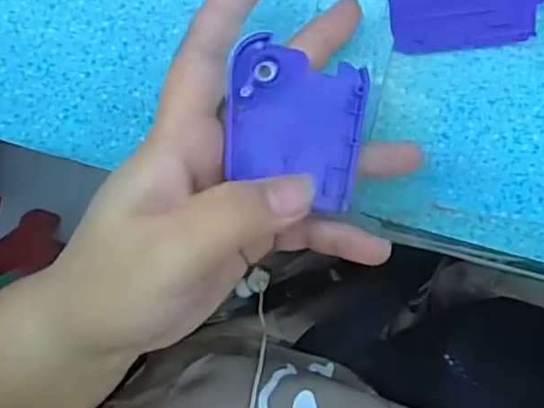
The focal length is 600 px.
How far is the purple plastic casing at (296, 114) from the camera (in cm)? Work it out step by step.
Edges: (247, 37), (342, 214)
Physical size ≈ 7.5 cm
Size in the image = sqrt((342 - 247)^2 + (214 - 37)^2) = 201 px
Depth = focal length * physical size / size in the image = 600 * 7.5 / 201 = 22.4 cm
